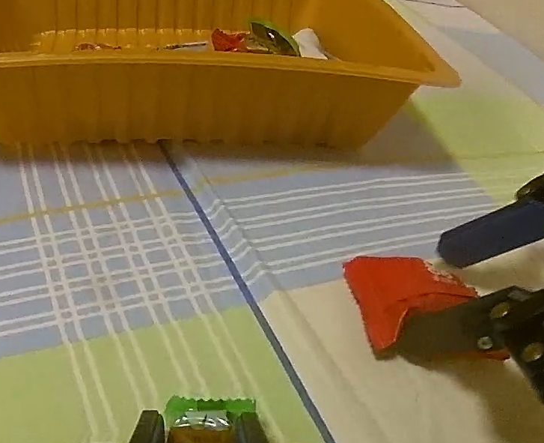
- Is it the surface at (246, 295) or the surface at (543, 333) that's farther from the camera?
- The surface at (246, 295).
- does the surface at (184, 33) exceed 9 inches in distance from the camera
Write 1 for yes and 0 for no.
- 1
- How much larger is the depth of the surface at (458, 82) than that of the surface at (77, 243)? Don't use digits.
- Two inches.
